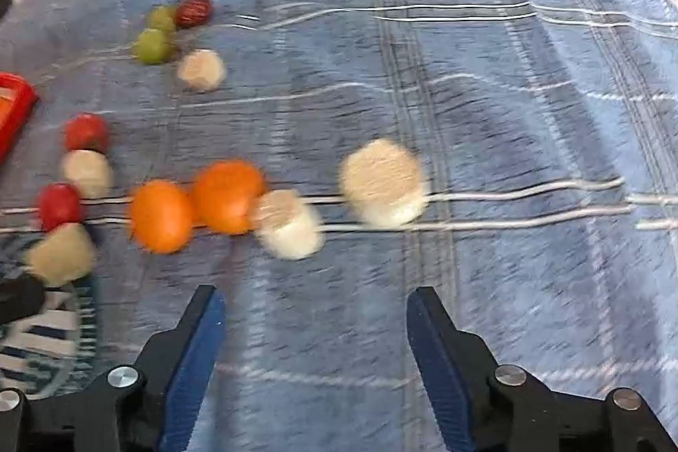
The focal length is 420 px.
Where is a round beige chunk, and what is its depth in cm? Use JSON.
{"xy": [384, 183], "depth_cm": 17.7}
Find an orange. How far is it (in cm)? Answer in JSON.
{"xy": [228, 189], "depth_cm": 19.0}
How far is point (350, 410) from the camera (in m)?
0.156
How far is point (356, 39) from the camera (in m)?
0.253
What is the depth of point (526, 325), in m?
0.157
